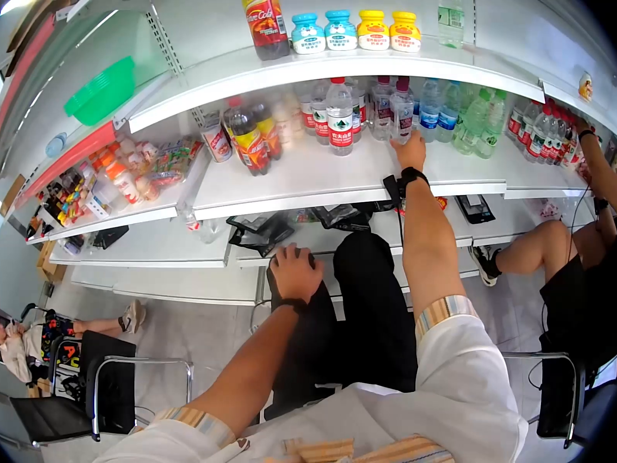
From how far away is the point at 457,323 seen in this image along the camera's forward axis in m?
0.216

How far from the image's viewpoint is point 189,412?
0.591ft

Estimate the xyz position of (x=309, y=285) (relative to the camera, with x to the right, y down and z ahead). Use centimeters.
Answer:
(0.2, 11.3, 49.5)

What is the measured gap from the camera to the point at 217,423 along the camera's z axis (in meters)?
0.178

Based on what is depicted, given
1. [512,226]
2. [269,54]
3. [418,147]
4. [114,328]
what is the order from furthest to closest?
[114,328]
[512,226]
[418,147]
[269,54]

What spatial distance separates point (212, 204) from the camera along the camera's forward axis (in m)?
0.596

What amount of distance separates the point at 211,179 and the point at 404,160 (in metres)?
0.543

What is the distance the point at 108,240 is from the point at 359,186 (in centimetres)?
139.2

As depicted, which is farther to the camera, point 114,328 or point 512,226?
point 114,328

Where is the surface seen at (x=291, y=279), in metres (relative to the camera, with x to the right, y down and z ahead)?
(-0.035, 0.103, 0.505)

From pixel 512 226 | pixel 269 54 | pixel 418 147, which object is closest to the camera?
pixel 269 54

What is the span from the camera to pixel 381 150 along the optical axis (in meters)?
0.631

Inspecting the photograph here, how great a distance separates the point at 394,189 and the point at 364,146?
8.48 inches

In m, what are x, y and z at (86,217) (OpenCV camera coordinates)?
(-0.989, -0.060, 0.714)

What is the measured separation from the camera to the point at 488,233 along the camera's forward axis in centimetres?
78.9

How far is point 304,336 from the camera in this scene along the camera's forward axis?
1.649 ft

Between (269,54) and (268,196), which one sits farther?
(268,196)

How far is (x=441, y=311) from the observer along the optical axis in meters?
0.235

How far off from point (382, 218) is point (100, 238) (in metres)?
1.559

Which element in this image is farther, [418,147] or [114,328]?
[114,328]

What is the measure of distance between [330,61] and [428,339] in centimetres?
39.2

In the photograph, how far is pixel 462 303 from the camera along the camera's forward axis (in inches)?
9.22

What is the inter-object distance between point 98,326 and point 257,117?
1.662 meters
